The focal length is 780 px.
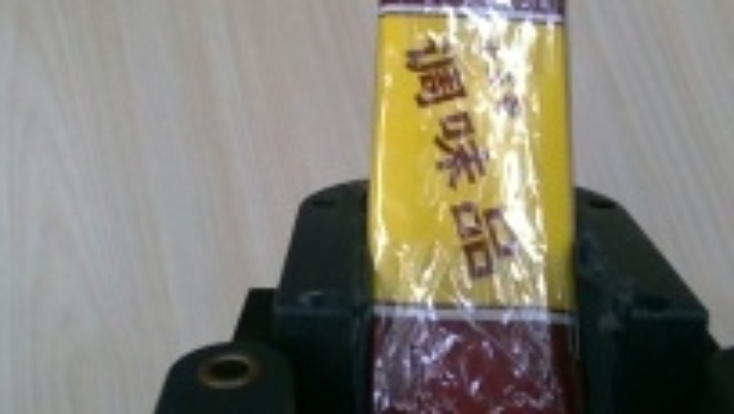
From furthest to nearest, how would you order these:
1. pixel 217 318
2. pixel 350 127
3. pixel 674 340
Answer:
pixel 350 127, pixel 217 318, pixel 674 340

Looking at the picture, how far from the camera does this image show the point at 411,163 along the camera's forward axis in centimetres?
9.1

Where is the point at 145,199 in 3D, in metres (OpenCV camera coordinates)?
(-0.082, -0.003, 0.290)

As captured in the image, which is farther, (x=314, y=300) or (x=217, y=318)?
(x=217, y=318)

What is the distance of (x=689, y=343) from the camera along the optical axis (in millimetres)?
74

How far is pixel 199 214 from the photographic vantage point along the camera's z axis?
289 millimetres

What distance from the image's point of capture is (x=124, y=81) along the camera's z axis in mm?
304

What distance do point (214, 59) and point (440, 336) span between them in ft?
0.798

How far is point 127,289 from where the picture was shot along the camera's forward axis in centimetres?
28.1

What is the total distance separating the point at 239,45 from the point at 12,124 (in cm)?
9.1

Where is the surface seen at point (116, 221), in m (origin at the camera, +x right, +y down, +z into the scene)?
(-0.091, 0.005, 0.288)

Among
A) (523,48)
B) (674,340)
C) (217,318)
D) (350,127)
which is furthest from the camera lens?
(350,127)

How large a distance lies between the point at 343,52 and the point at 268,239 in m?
0.081

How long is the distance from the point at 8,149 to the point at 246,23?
4.03 inches

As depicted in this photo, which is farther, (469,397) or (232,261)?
(232,261)

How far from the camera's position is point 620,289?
0.077 metres

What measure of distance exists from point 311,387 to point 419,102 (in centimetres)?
3.6

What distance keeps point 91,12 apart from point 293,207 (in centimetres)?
11.6

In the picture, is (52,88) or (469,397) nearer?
(469,397)

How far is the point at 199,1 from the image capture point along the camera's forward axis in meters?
0.314

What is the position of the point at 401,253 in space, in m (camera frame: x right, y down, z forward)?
(0.004, 0.005, 0.088)

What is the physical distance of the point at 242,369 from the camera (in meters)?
0.074

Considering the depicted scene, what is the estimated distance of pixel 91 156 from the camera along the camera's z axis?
29.5 cm
